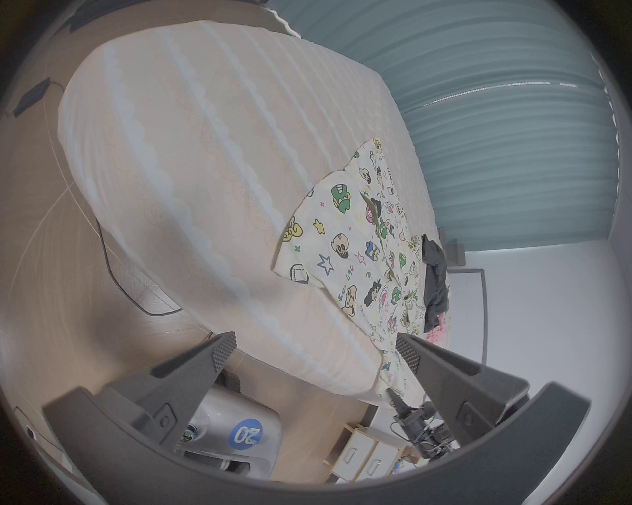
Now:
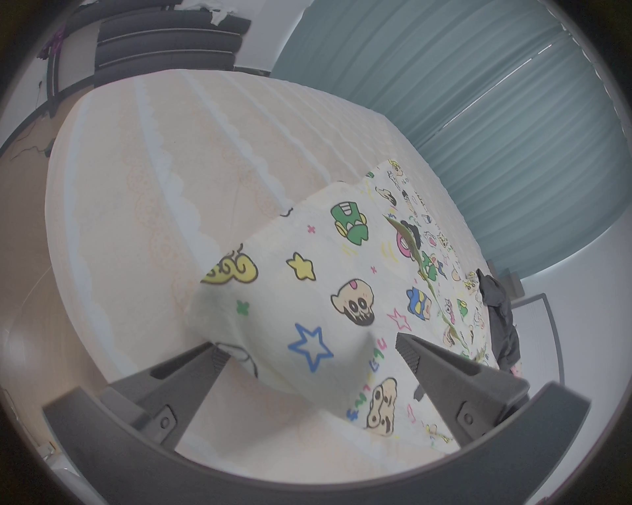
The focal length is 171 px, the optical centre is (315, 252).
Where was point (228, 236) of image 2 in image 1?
[286, 209]
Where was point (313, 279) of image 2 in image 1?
[324, 233]
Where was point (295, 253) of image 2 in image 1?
[316, 219]
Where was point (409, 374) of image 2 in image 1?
[362, 287]
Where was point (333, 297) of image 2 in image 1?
[331, 243]
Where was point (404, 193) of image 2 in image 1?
[378, 170]
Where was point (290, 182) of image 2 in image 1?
[310, 169]
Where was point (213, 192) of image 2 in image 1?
[273, 179]
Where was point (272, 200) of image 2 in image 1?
[302, 184]
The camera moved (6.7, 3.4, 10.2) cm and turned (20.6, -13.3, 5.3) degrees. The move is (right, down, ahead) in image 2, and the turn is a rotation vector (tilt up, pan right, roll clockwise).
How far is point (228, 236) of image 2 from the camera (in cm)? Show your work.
Match in image 1: (286, 209)
Lens distortion: small
Without the rotation = (286, 209) rotated by (-20.6, 13.3, -5.3) degrees = (326, 273)
Shift in x = 326 − 228 = 98 px
Pixels from centre = 326 − 315 = 11 px
Depth = (focal length × move right − pixels from centre × move ahead) / shift = (171 × 6.7 − 11 × 10.2) / 98 = (1145.7 − 112.2) / 98 = 1033.5 / 98 = 10.5 cm
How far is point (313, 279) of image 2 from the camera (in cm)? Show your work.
Match in image 1: (324, 233)
Lens distortion: small
Without the rotation = (324, 233) rotated by (-20.6, 13.3, -5.3) degrees = (367, 293)
Shift in x = 367 − 313 = 54 px
Pixels from centre = 367 − 315 = 52 px
Depth = (focal length × move right − pixels from centre × move ahead) / shift = (171 × 6.7 − 52 × 10.2) / 54 = (1145.7 − 530.4) / 54 = 615.3 / 54 = 11.4 cm
